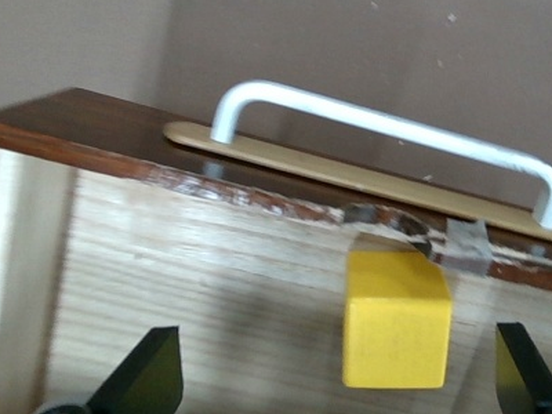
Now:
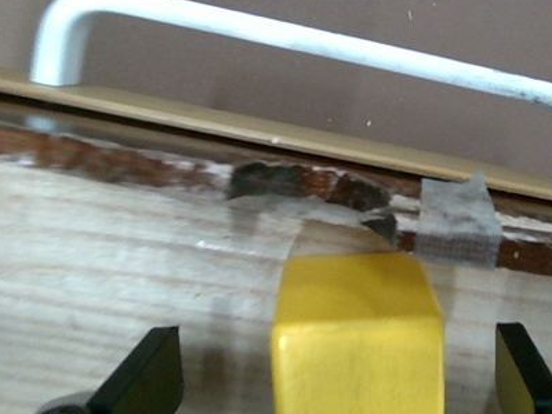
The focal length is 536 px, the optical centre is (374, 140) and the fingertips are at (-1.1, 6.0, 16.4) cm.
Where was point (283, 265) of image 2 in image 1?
[345, 255]
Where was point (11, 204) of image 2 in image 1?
[171, 203]
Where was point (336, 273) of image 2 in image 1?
[383, 265]
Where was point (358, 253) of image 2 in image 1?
[395, 251]
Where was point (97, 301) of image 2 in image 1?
[219, 269]
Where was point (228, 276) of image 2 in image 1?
[308, 259]
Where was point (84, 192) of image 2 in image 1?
[223, 201]
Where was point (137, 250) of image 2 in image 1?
[249, 238]
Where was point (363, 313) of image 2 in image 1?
[403, 294]
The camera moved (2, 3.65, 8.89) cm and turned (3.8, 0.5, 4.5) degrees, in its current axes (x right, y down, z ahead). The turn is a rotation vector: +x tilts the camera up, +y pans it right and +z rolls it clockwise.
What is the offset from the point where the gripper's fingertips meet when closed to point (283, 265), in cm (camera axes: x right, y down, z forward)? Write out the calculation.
Match in image 1: (345, 255)
Lens distortion: small
With the camera's turn undone = (345, 255) rotated by (-3.8, -0.5, -4.5) degrees = (350, 295)
Parallax in x = 350 - 283 = 67 px
Pixels from centre = 350 - 374 = -24 px
Depth = (focal length * move right - pixels from centre * move ahead) / parallax = (536 * 2 - (-24) * 8.89) / 67 = (1072 - (-213.36)) / 67 = 1285.36 / 67 = 19.2 cm
Right of the camera = (x - centre x) * depth / focal length = (283 - 374) * 19.2 / 536 = -3.3 cm
Down from the camera = (y - centre y) * depth / focal length = (265 - 140) * 19.2 / 536 = 4.5 cm
Offset = (right, down, depth) - fingertips = (-3.3, 4.5, 19.2) - (-1.1, 6.0, 16.4) = (-2.2, -1.5, 2.8) cm
Between the fingers? no
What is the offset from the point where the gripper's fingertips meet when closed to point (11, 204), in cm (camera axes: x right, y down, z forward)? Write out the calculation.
Match in image 1: (171, 203)
Lens distortion: small
With the camera's turn undone = (171, 203) rotated by (-3.8, -0.5, -4.5) degrees = (170, 256)
Parallax in x = 170 - 11 = 159 px
Pixels from centre = 170 - 374 = -204 px
Depth = (focal length * move right - pixels from centre * move ahead) / parallax = (536 * 2 - (-204) * 8.89) / 159 = (1072 - (-1813.56)) / 159 = 2885.56 / 159 = 18.1 cm
Right of the camera = (x - centre x) * depth / focal length = (11 - 374) * 18.1 / 536 = -12.3 cm
Down from the camera = (y - centre y) * depth / focal length = (204 - 140) * 18.1 / 536 = 2.2 cm
Offset = (right, down, depth) - fingertips = (-12.3, 2.2, 18.1) - (-1.1, 6.0, 16.4) = (-11.2, -3.8, 1.7) cm
Between the fingers? no
